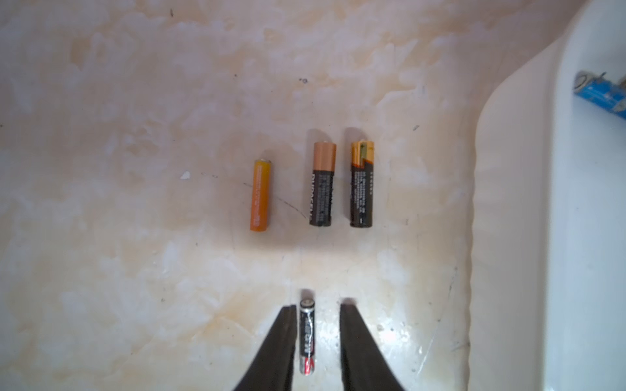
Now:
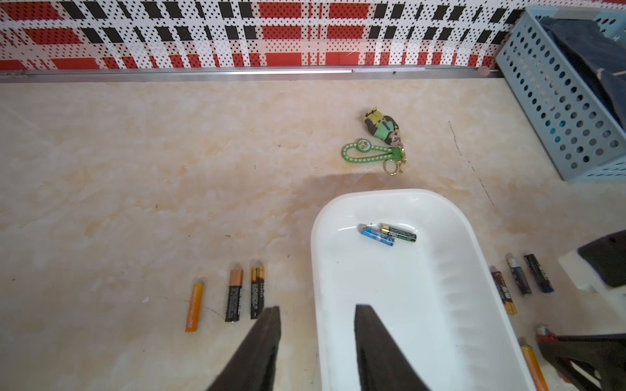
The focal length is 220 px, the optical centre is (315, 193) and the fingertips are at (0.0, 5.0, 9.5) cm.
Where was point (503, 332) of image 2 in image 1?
out of view
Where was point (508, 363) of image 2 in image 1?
out of view
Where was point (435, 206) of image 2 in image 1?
out of view
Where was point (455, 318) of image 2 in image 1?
out of view
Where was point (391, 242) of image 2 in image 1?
out of view
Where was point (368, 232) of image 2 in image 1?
[596, 89]
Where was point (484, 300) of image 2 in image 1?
out of view
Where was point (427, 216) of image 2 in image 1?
out of view
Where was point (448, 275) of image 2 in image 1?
out of view
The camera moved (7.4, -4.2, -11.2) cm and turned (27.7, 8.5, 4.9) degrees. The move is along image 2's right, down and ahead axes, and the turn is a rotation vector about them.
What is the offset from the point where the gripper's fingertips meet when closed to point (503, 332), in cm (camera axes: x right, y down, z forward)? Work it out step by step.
In image 1: out of view, so can't triangulate
Estimated depth ≈ 19.1 cm
Right of the camera ≈ 16.3 cm
Down from the camera ≈ 11.4 cm
From the fingertips = (right, down, depth) - fingertips = (16.3, 11.4, 19.1) - (0.0, 5.0, 9.5) = (16.3, 6.4, 9.6) cm
Between the fingers? no
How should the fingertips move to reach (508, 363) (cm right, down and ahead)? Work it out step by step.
In image 1: out of view, so can't triangulate
Estimated depth ≈ 18.7 cm
Right of the camera ≈ 16.5 cm
Down from the camera ≈ 13.7 cm
From the fingertips = (right, down, depth) - fingertips = (16.5, 13.7, 18.7) - (0.0, 5.0, 9.5) = (16.5, 8.7, 9.2) cm
Between the fingers? no
